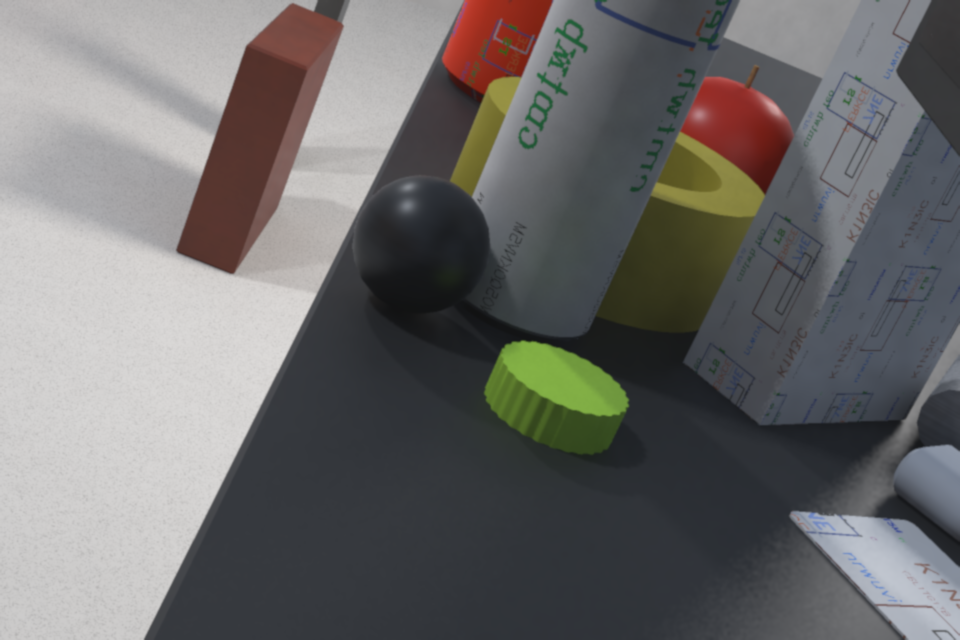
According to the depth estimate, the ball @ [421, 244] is 47.7 centimetres from the camera.
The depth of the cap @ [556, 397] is 45.5 centimetres.
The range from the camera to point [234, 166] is 214.1 centimetres.
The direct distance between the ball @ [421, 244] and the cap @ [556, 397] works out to 6.3 centimetres.
